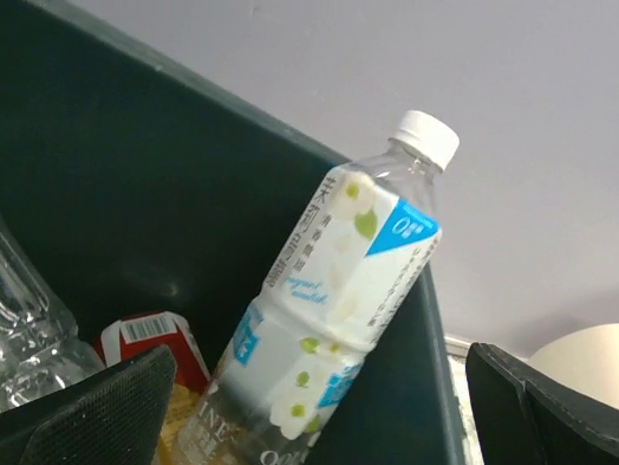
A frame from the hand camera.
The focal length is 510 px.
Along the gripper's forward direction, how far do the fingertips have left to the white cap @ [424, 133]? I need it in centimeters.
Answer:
12.0 centimeters
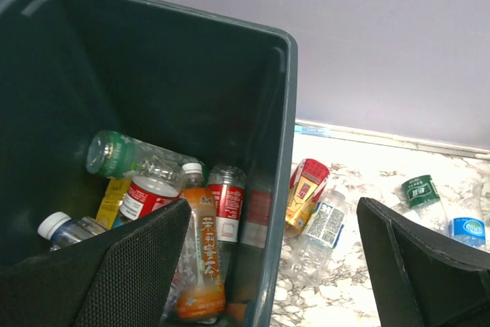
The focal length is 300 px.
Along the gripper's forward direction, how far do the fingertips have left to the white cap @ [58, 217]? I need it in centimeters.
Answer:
9.5 centimeters
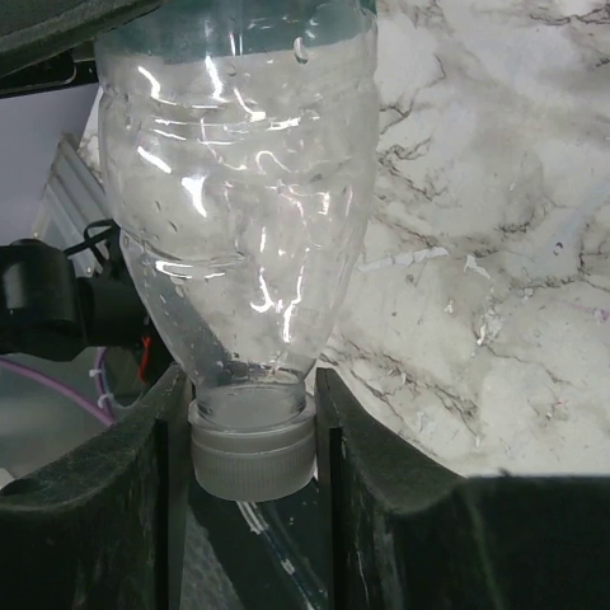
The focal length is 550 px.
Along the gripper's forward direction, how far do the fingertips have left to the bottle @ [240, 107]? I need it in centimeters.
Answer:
2.7 centimeters
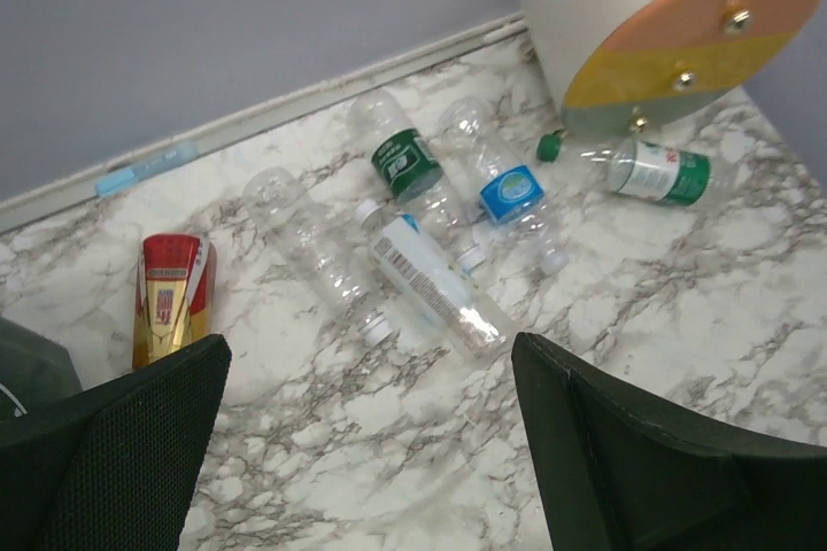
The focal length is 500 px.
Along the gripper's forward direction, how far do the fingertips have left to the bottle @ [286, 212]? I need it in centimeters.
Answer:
34.0 centimeters
